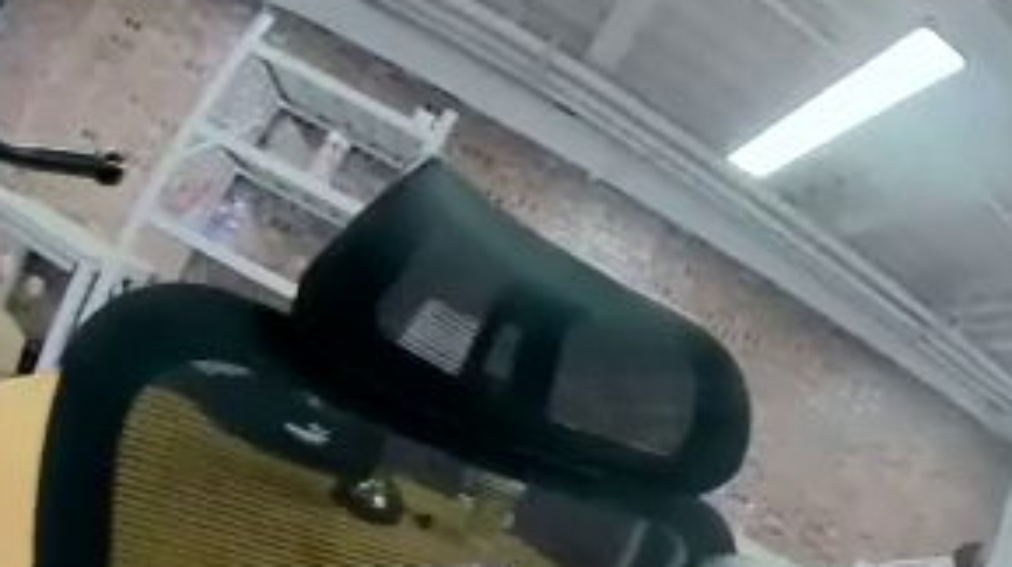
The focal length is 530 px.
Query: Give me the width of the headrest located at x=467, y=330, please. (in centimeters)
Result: 16.8 centimeters
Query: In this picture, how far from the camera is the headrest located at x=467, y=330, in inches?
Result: 13.1 inches
